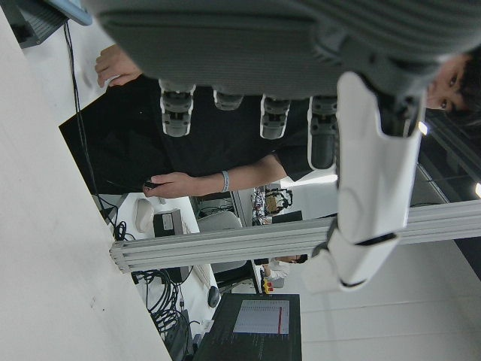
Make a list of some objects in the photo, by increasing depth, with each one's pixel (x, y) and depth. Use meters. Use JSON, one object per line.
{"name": "aluminum extrusion bar", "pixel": [443, 222], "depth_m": 0.607}
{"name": "black electronic device", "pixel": [178, 340], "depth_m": 1.109}
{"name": "black box", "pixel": [167, 222], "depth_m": 1.121}
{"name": "black electronic device", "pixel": [245, 327], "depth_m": 1.194}
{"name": "black computer mouse", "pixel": [213, 298], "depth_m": 1.619}

